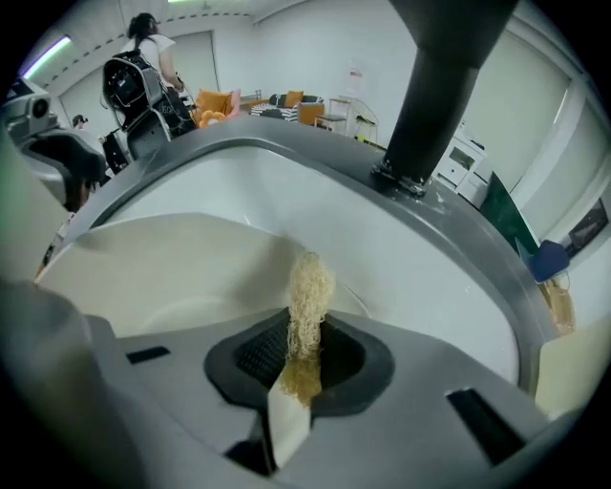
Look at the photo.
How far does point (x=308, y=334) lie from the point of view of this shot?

Around 9.2 cm.

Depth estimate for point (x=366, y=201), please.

It's 11.7 cm away.

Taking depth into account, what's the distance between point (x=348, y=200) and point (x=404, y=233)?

About 5.6 cm apart.

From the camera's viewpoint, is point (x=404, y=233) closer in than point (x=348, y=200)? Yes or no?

Yes

